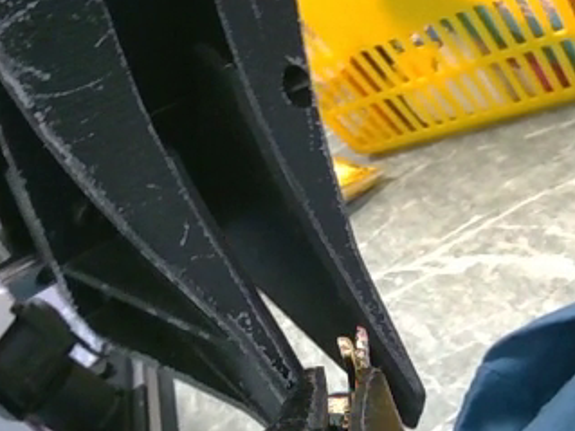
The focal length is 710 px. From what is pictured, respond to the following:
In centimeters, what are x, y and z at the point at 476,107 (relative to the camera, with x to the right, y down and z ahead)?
(15.6, -8.8, 58.1)

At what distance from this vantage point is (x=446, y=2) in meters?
0.51

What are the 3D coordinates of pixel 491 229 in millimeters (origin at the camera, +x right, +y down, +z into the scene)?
(146, 10, 499)

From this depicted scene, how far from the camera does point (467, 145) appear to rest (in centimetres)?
60.0

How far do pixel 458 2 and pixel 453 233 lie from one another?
0.537ft

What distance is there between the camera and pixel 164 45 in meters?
0.16

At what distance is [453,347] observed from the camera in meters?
0.44

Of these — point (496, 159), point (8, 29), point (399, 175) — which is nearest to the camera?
point (8, 29)

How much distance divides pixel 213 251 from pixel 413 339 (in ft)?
1.14

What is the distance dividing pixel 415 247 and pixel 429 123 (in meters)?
0.13

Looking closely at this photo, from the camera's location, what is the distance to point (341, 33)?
0.57 m

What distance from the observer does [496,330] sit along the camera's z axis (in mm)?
426

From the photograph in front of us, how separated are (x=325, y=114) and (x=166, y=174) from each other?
1.730 feet

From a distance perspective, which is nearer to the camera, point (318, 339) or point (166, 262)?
point (166, 262)

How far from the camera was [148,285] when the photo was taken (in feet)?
0.55

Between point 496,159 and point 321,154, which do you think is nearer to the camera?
point 321,154

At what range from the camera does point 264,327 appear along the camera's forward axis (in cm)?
14.8

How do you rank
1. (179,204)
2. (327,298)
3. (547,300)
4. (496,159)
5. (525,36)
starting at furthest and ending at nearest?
1. (496,159)
2. (525,36)
3. (547,300)
4. (327,298)
5. (179,204)

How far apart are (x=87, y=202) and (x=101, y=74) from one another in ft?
0.13

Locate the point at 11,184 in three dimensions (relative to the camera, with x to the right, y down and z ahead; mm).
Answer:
(-62, -6, 170)

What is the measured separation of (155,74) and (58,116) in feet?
0.12

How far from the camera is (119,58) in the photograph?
0.13 meters

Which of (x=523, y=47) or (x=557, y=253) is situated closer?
(x=557, y=253)
